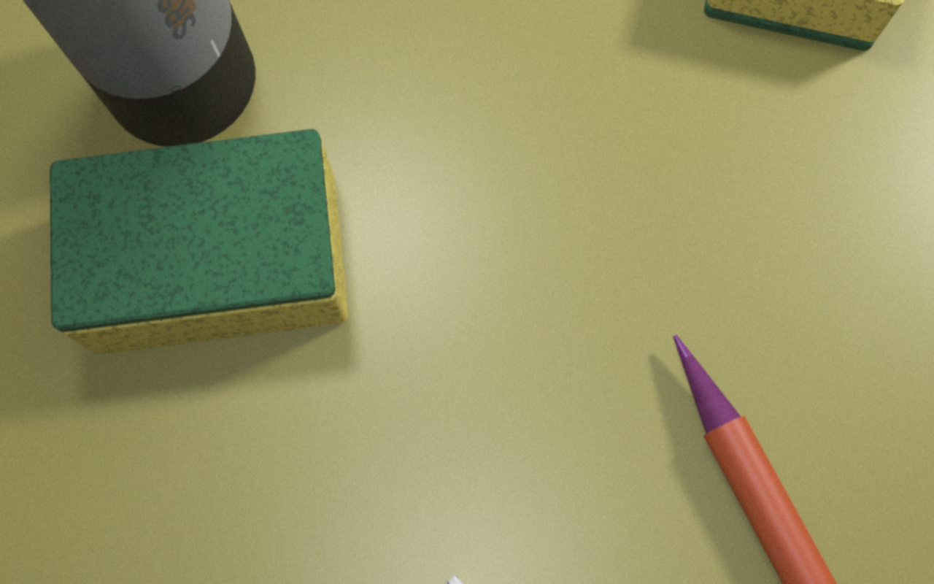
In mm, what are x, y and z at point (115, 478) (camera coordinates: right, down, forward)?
(-124, 66, 351)

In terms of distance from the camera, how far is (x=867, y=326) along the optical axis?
0.36 m

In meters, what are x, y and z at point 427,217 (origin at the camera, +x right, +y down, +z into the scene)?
(-0.015, -0.028, 0.377)

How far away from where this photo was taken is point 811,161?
15.01 inches

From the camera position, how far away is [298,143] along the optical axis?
344 mm

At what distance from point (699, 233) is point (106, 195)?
8.39 inches

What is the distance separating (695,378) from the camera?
1.137ft

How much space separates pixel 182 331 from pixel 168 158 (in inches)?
2.36

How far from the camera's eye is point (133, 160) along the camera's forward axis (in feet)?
1.12

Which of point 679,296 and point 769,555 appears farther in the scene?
point 679,296

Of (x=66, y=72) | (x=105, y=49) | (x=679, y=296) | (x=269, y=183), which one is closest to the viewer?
(x=105, y=49)

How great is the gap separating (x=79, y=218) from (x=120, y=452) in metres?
0.08

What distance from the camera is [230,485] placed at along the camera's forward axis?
0.35 m

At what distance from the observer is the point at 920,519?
342 millimetres

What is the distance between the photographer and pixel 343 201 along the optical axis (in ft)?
1.25

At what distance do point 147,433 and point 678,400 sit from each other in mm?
190

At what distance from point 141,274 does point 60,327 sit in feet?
0.10

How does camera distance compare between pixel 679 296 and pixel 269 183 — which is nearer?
pixel 269 183

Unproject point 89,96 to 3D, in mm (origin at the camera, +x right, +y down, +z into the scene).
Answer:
(-149, -77, 394)

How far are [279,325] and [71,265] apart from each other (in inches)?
2.84

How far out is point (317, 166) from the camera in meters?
0.34

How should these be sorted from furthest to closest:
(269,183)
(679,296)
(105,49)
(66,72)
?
(66,72) → (679,296) → (269,183) → (105,49)

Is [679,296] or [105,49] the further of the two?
[679,296]
